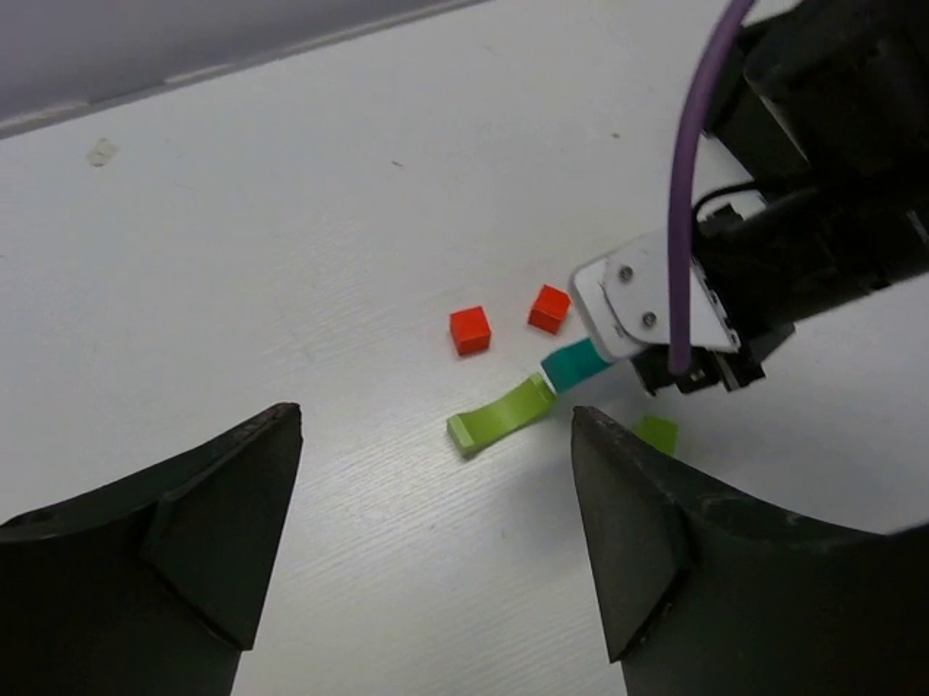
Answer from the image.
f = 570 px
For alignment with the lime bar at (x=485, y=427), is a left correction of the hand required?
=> no
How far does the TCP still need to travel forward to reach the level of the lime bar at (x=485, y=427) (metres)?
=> About 0.136 m.
